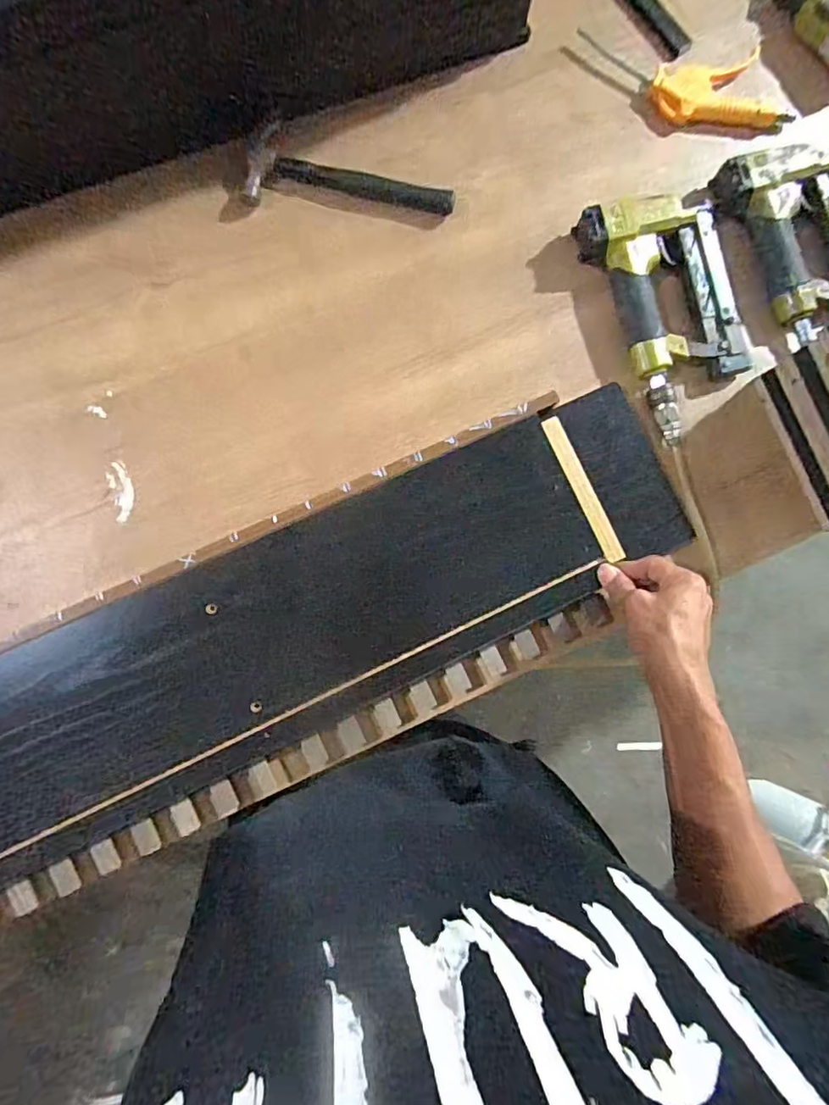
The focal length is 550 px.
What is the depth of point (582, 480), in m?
0.520
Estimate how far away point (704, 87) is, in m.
0.564
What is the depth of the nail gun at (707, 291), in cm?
55.7
